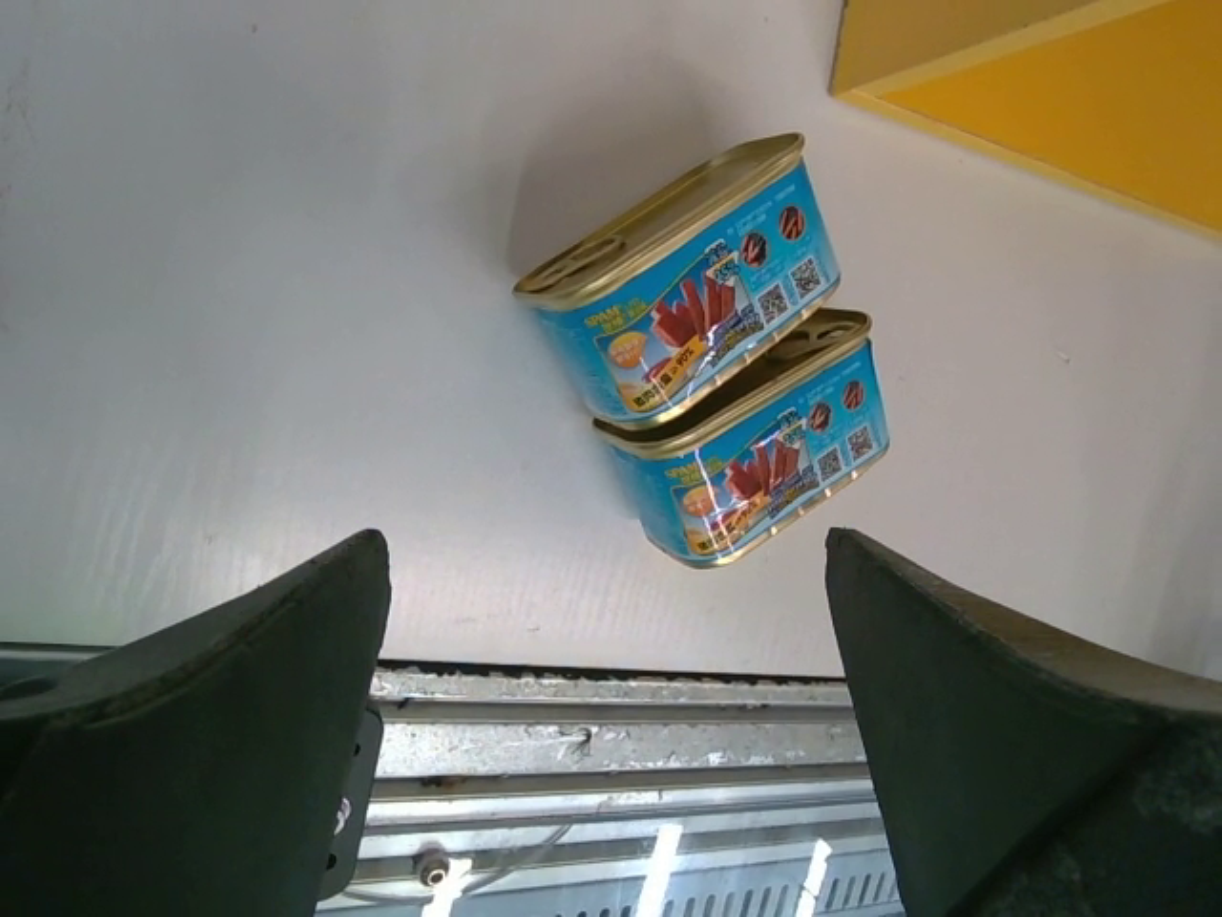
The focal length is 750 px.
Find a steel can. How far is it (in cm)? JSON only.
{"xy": [680, 291], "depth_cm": 21.7}
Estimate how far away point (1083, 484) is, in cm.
40.9
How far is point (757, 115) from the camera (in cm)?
27.7
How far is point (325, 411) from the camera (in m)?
0.23
